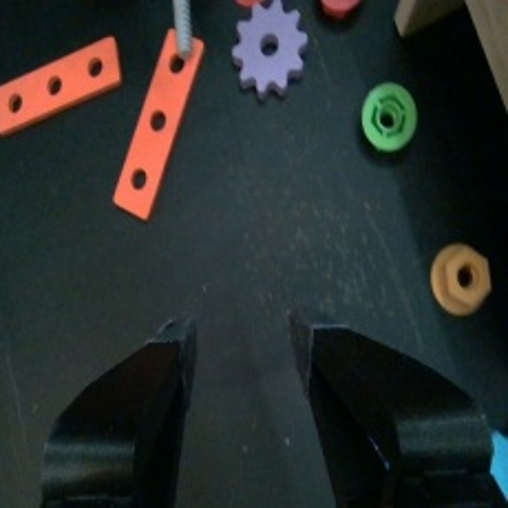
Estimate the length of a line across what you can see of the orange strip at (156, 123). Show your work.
Actual size ≈ 2.9 cm
Edges: (139, 118), (175, 130)
Size in pixels = √((175 - 139)² + (130 - 118)²) = 38 px
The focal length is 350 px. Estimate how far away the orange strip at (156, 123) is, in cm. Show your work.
Depth = focal length × actual size / size in pixels = 350 × 2.9 / 38 = 26.7 cm
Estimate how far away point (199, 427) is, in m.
0.227
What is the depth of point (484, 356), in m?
0.206
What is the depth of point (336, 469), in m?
0.107
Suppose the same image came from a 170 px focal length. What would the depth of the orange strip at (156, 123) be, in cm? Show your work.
Depth = focal length × actual size / size in pixels = 170 × 2.9 / 38 = 13.0 cm
